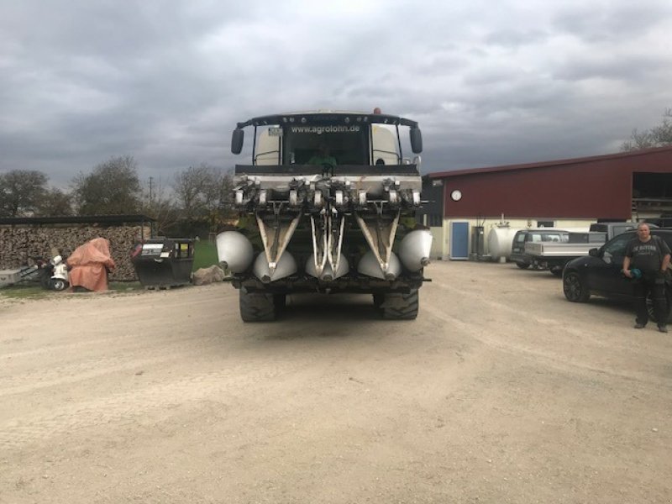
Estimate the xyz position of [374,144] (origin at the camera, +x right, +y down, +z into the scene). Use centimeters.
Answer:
(62, -175, 895)

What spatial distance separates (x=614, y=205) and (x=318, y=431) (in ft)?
101

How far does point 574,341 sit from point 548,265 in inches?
467

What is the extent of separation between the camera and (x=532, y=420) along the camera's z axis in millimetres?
4738

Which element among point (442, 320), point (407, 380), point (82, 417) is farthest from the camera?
point (442, 320)

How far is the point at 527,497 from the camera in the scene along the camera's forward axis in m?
3.45

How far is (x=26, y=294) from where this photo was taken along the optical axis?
1580 cm

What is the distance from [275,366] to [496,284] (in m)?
11.3

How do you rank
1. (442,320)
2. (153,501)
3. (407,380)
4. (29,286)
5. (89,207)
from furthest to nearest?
(89,207)
(29,286)
(442,320)
(407,380)
(153,501)

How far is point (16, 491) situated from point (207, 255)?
2519 centimetres

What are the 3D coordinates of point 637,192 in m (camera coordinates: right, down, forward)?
(18.63, -3.66, 34.19)

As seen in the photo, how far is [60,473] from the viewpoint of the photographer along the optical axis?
12.5 ft

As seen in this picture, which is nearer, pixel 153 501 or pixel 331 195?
pixel 153 501

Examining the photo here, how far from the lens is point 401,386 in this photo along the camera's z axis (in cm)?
569

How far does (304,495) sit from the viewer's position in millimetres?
3494

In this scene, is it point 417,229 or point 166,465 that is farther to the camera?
point 417,229

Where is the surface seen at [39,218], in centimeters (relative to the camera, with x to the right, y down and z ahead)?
(-1047, -117, 1955)

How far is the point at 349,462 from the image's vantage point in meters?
3.94

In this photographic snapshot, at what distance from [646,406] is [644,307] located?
4413 millimetres

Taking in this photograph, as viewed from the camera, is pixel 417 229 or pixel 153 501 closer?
pixel 153 501

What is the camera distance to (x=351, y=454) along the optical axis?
4.07 metres

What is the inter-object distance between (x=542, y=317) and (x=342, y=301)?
399 cm

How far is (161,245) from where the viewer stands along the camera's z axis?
1593 centimetres
